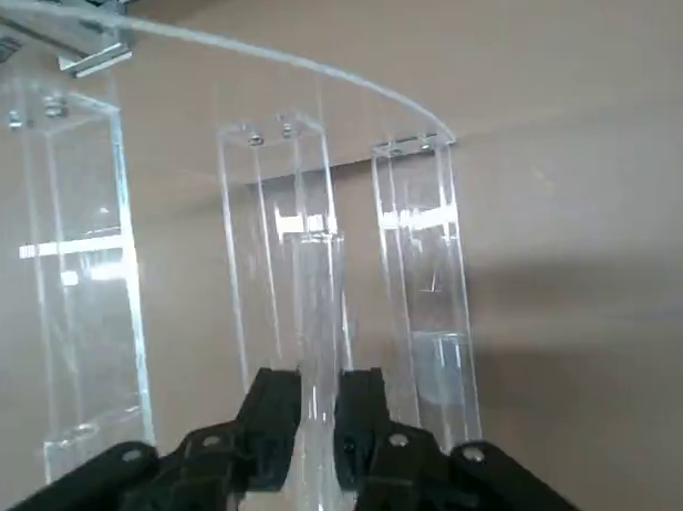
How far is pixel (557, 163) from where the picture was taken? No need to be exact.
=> 25 cm
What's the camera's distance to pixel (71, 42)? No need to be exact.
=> 38 cm
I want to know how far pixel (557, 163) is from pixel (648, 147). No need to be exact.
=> 5 cm
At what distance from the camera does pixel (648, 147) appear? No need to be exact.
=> 24 cm
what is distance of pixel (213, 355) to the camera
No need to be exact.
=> 35 cm
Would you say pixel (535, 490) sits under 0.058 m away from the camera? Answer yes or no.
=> no
